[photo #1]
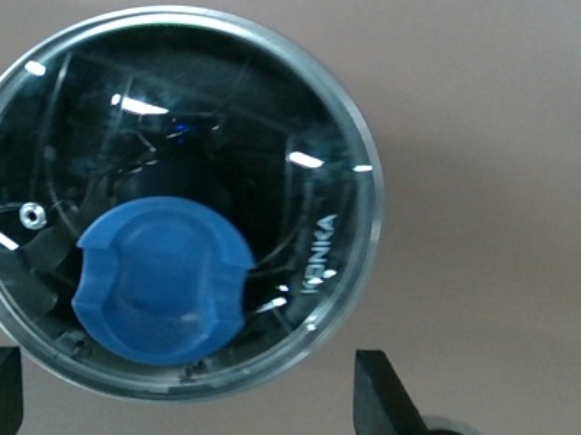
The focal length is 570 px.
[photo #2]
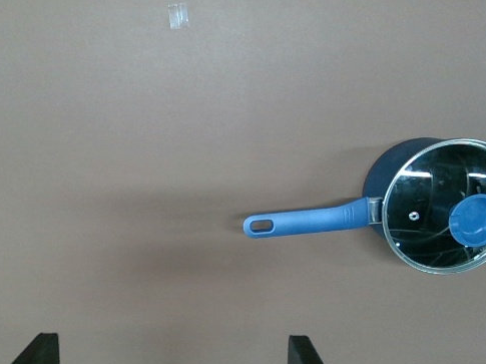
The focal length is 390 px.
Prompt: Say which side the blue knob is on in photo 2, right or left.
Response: right

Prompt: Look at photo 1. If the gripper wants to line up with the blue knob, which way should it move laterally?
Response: left

